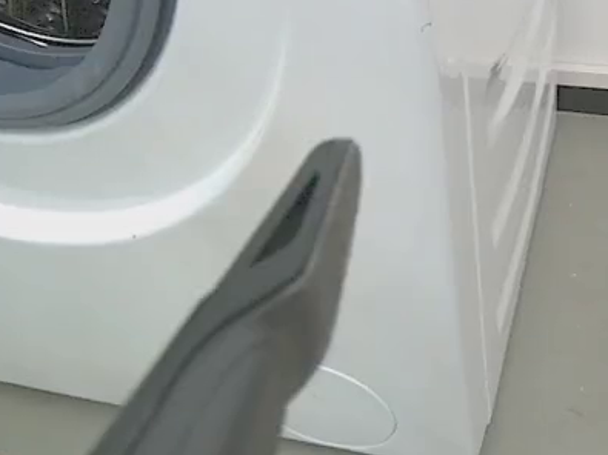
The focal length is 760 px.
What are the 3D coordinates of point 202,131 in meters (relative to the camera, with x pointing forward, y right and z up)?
(0.461, -0.057, 0.056)

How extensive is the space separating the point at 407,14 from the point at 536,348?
448 mm

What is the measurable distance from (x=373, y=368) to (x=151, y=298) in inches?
6.29

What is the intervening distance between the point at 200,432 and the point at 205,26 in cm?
35.5

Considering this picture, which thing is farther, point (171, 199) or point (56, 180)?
point (56, 180)

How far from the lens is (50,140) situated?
0.525 metres

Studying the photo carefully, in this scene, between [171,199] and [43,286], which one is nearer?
[171,199]

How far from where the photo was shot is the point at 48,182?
0.553 metres

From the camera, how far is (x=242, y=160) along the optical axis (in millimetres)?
437

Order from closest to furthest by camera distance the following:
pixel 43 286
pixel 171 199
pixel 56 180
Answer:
pixel 171 199 → pixel 56 180 → pixel 43 286

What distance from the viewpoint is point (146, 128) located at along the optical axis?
480 mm

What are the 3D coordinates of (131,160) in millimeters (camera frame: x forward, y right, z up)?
(505, -103, 43)

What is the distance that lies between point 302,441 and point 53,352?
211 millimetres

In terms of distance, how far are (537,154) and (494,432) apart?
0.906 feet

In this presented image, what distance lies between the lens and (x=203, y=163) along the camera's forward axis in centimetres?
47.6

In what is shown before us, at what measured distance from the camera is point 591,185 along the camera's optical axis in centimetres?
81.7

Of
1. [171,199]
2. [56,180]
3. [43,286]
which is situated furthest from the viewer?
[43,286]

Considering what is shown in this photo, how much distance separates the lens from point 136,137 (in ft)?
1.606

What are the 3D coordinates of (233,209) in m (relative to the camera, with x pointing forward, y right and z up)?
(0.466, -0.039, 0.011)

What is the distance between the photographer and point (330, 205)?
0.322 feet

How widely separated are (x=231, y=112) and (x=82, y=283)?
21.0cm

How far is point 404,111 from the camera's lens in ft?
1.198
